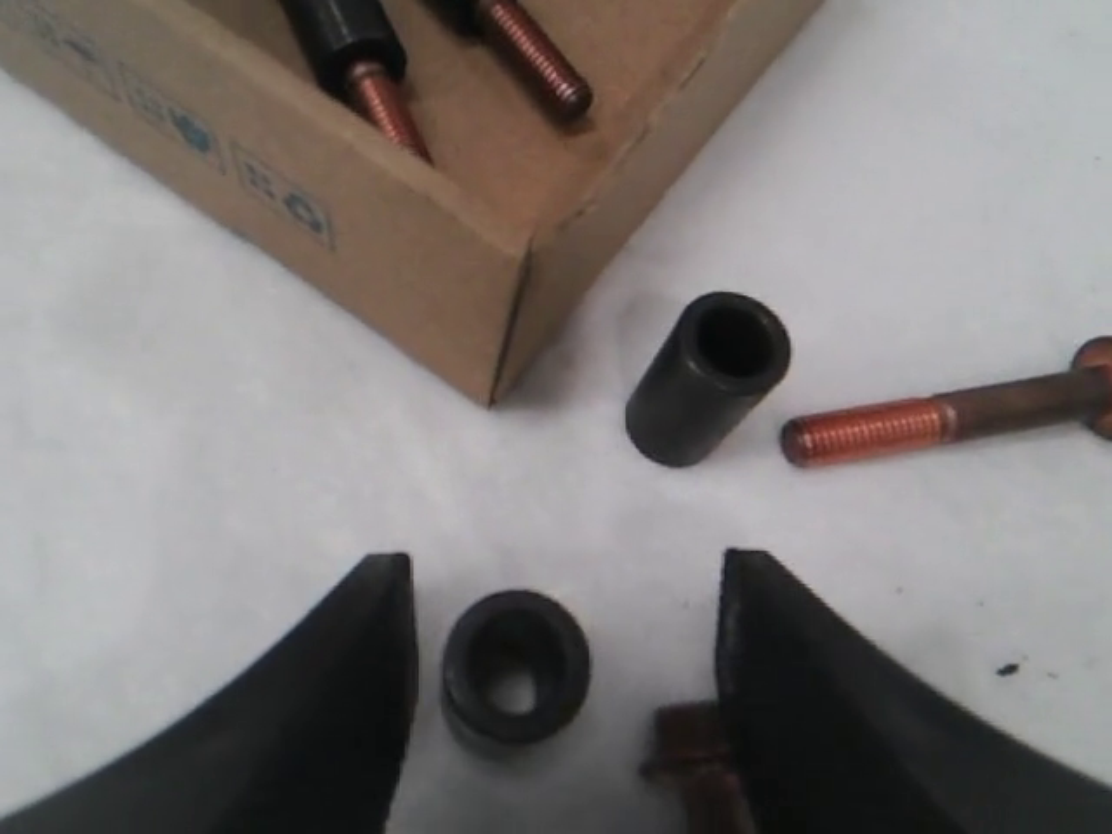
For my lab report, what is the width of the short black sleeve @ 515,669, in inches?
About 0.8in across.
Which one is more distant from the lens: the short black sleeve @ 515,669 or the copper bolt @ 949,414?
It's the copper bolt.
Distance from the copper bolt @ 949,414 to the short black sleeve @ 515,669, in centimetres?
Close to 9.2cm.
